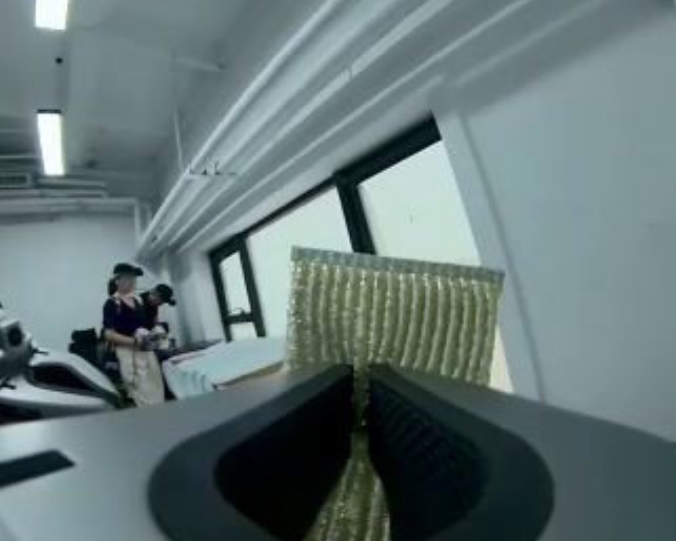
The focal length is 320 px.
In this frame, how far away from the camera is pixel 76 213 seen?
3.94 meters

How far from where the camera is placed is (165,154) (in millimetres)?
4033

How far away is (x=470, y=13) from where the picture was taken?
3.373ft

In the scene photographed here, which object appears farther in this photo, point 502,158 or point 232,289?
point 232,289

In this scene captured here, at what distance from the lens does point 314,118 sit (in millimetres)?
1774

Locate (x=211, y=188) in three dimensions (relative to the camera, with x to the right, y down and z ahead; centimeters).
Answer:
(-108.2, -66.9, 255.1)

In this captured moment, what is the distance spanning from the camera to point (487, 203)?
1.19 metres

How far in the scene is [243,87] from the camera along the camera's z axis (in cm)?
226.8

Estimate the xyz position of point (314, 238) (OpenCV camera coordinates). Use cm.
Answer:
(-19.3, -25.7, 260.1)

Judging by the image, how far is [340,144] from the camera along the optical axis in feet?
5.92

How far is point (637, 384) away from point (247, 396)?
1.43m

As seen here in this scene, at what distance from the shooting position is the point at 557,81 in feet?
2.91

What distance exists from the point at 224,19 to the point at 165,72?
0.89 meters

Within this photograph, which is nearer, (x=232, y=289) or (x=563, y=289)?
(x=563, y=289)

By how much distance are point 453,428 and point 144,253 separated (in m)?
4.98

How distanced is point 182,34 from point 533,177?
9.638ft

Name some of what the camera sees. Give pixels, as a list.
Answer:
- scrubber [390, 316]

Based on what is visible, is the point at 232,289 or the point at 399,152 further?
the point at 232,289
